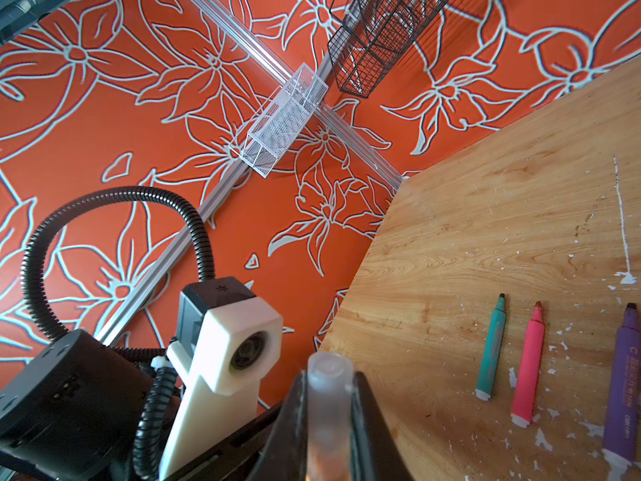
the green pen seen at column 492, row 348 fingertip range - 30.1 centimetres
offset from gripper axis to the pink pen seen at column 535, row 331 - 22.1 centimetres right, 12.9 centimetres down
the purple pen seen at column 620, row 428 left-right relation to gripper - Right
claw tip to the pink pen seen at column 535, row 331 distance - 29.5 centimetres
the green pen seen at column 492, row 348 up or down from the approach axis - Down
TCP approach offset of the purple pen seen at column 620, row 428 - 5.3 centimetres
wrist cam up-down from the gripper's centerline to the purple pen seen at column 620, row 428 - 12.3 centimetres down
